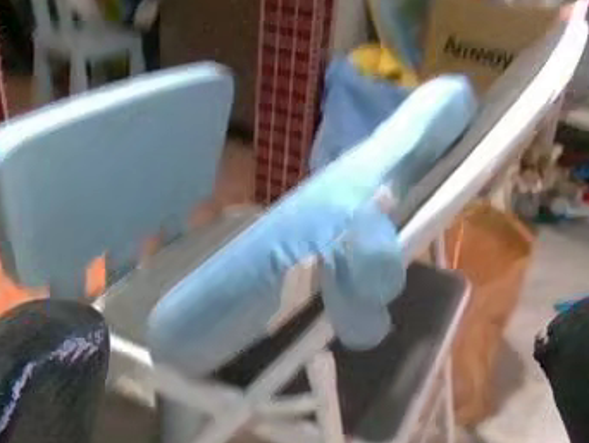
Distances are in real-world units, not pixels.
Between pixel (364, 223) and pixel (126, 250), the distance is 16.0 in.
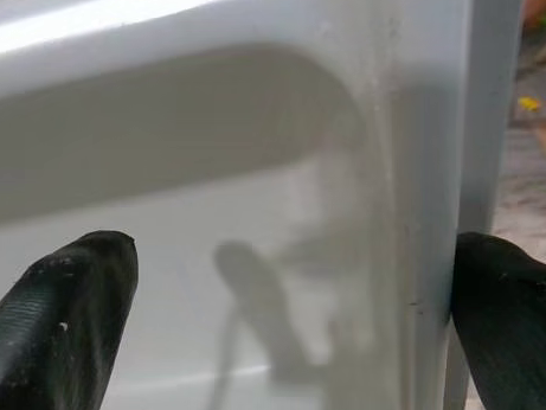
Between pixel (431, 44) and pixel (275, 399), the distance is 6.8 in.
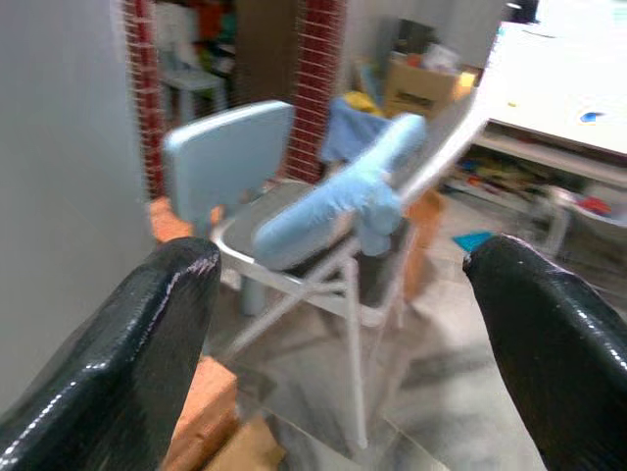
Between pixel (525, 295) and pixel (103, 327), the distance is 3.0 in.
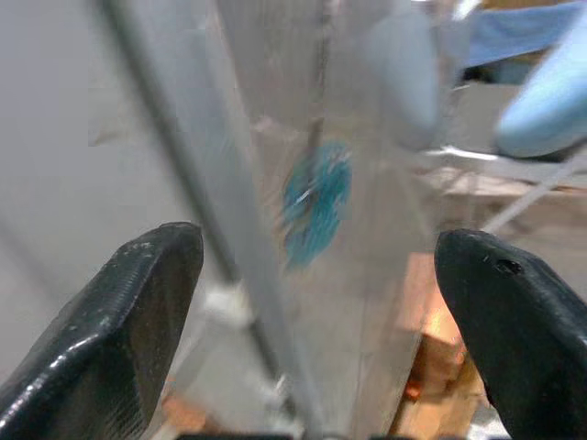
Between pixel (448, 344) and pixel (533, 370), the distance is 27.7 in.
